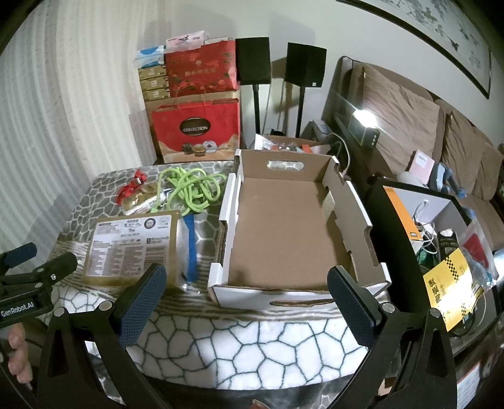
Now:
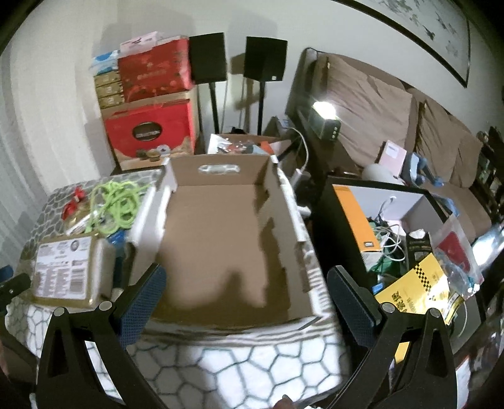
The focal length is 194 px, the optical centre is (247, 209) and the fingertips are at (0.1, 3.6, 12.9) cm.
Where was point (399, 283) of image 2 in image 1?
[433, 272]
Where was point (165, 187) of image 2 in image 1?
[239, 176]
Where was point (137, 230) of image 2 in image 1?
[227, 211]
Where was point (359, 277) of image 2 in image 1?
[407, 261]
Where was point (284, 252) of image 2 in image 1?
[348, 238]
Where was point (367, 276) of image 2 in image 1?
[415, 258]
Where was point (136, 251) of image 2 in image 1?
[227, 230]
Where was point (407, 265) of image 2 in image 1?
[439, 257]
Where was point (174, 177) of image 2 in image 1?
[242, 169]
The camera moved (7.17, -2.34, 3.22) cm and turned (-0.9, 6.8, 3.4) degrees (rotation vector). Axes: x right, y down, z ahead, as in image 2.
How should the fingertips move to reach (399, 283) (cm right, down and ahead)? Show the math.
Same point in image 1: (433, 272)
Lens distortion: noticeable, but triangulation still works here
Without the rotation = (433, 272) rotated by (0.9, -6.8, -3.4) degrees = (395, 253)
Shift in y = 253 - 283 = -30 px
Pixels from centre = 253 - 209 = 44 px
Depth = (focal length * move down - pixels from centre * move ahead) / shift = (194 * (-2.34) - 44 * 3.22) / (-30) = (-453.96 - 141.68) / (-30) = -595.64 / (-30) = 19.9 cm
Right of the camera ≈ 21.9 cm
Down from the camera ≈ 10.6 cm
From the fingertips = (right, down, depth) - fingertips = (21.9, 10.6, 19.9) - (0.1, 3.6, 12.9) = (21.8, 7.0, 7.0) cm
Would closing now pinch that exact spot? no
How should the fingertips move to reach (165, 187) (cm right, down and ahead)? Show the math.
Same point in image 1: (239, 176)
Lens distortion: too large to triangulate
Estimated depth ≈ 27.9 cm
Right of the camera ≈ -12.6 cm
Down from the camera ≈ -3.4 cm
From the fingertips = (right, down, depth) - fingertips = (-12.6, -3.4, 27.9) - (0.1, 3.6, 12.9) = (-12.7, -7.0, 15.0) cm
Would closing now pinch that exact spot? no
